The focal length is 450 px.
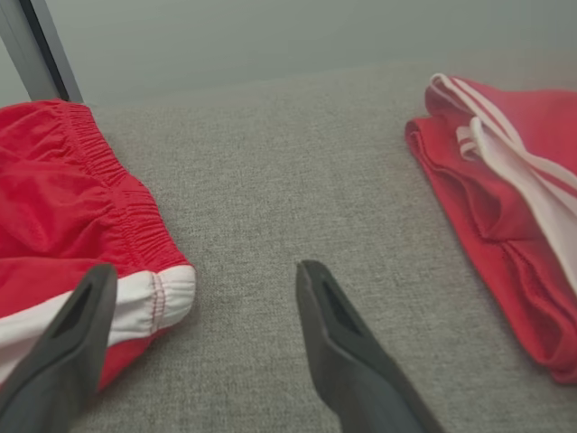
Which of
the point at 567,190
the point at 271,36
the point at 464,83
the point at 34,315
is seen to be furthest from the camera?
the point at 271,36

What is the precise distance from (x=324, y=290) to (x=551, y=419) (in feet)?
0.270

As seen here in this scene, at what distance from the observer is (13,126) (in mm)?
232

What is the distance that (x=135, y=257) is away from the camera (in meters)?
0.152

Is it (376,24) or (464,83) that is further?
(376,24)

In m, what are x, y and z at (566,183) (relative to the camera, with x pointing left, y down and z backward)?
(-0.088, -0.010, -0.161)

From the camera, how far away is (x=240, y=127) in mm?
263

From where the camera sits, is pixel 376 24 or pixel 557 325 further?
pixel 376 24

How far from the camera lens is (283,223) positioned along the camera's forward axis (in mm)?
190

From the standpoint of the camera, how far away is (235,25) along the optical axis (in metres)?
0.545

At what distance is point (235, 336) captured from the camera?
0.146 meters

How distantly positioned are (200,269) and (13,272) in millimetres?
68

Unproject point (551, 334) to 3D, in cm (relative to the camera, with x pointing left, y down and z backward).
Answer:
(-7.5, 3.4, -14.2)

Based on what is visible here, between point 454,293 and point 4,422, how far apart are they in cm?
14.4

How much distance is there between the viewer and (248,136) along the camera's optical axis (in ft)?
0.827

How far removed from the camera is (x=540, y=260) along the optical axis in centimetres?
15.7

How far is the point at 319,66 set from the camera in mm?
591

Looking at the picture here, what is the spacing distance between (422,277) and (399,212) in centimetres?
3.6

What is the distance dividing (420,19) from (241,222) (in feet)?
1.558

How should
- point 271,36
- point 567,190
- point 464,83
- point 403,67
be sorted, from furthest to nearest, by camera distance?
point 271,36 → point 403,67 → point 464,83 → point 567,190

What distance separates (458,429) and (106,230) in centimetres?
12.9

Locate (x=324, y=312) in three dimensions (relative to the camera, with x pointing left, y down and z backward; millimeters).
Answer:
(-7, 19, -91)
